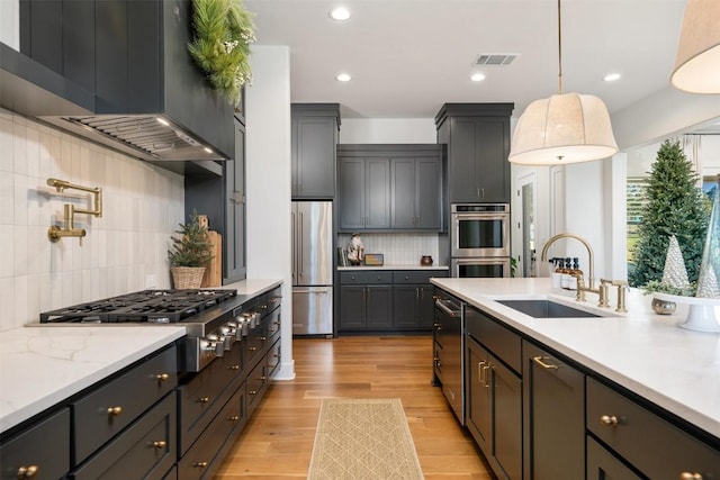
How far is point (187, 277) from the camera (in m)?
2.697
